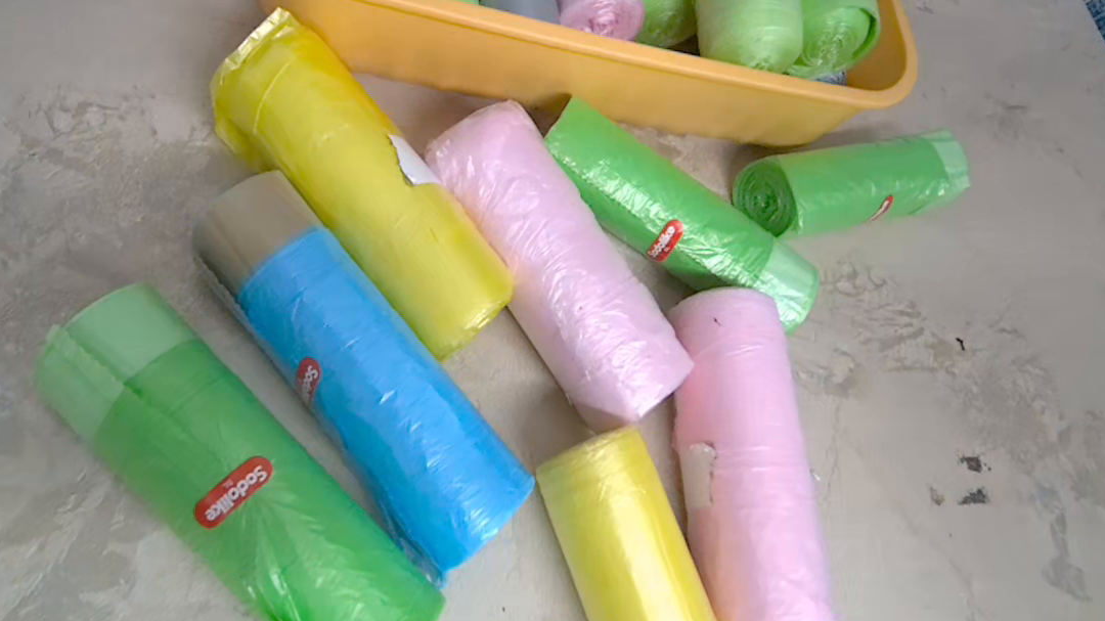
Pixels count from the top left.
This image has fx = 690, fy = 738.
The horizontal direction the blue roll at (444, 475) must move in the image to reach the bright green roll at (819, 189) is right.
the depth move for the blue roll at (444, 475) to reach the bright green roll at (819, 189), relative to the camera, is farther
The side of the image the red oval sticker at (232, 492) must move toward to reach the blue roll at (444, 475) is the right.
